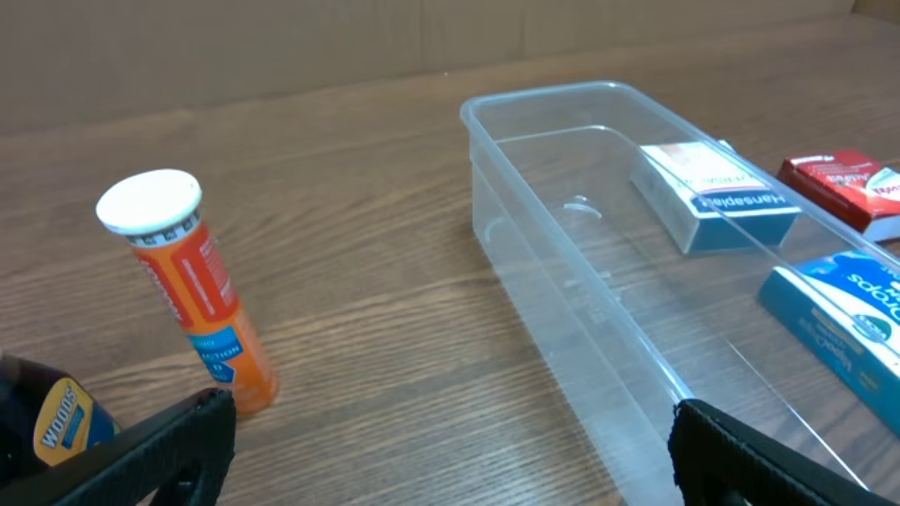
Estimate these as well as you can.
Determine the axial distance between the fingertips and the red box at column 838, row 177. Answer in inches. ~11.2 in
Compute the lateral displacement of the red box at column 838, row 177 from the center of the fingertips. Answer in inches. right 12.3 in
